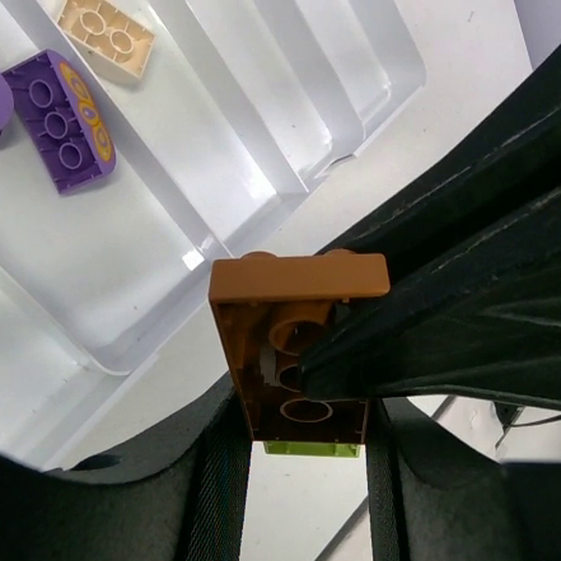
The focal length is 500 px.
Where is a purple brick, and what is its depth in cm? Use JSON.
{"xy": [56, 108], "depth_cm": 25.0}
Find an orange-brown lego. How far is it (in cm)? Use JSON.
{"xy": [285, 325], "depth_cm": 9.9}
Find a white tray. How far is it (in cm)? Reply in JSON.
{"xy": [228, 132], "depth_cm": 34.6}
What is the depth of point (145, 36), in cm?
28.7
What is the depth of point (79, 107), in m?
0.249
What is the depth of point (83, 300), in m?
0.280
